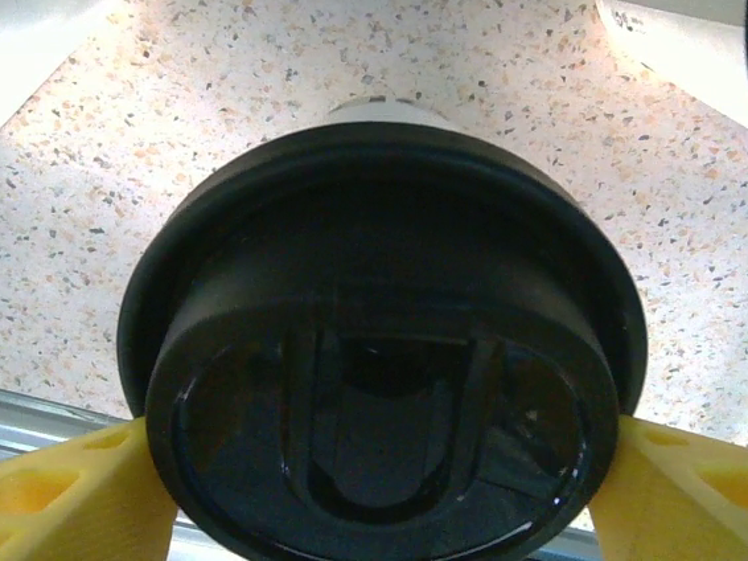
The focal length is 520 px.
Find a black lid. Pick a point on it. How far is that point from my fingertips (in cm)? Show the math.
Where the fingertips would meet: pixel (382, 441), depth ≈ 9.3 cm
Black lid: pixel (382, 326), depth ≈ 6.5 cm
Forward = object depth - fingertip depth = 6.5 - 9.3 = -2.8 cm
Right of the fingertips ≈ 0.0 cm
Down from the fingertips ≈ -2.5 cm
Straight-line distance = sqrt(forward^2 + right^2 + down^2) = sqrt((-2.8)^2 + 0.0^2 + (-2.5)^2) = 3.8 cm
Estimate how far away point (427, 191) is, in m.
0.080
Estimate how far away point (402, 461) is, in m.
0.080
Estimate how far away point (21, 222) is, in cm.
19.8
